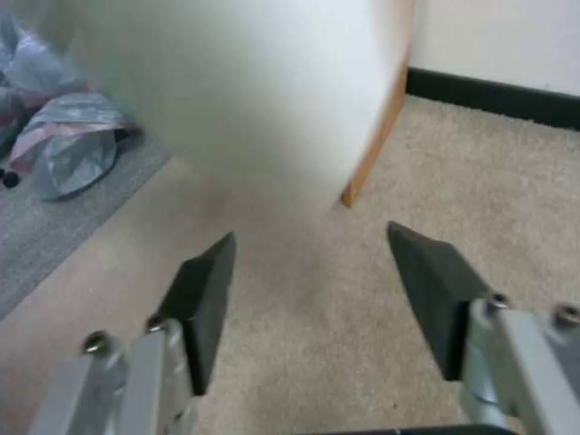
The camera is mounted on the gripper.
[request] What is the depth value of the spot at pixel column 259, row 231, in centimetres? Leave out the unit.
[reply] 54.4
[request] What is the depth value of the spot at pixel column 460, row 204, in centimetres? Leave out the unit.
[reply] 55.0
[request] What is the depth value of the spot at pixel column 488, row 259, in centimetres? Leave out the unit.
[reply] 48.0
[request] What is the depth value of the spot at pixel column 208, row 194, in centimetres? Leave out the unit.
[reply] 60.8
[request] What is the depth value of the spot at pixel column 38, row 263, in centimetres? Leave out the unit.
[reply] 55.7
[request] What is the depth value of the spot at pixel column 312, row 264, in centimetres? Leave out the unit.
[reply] 49.9
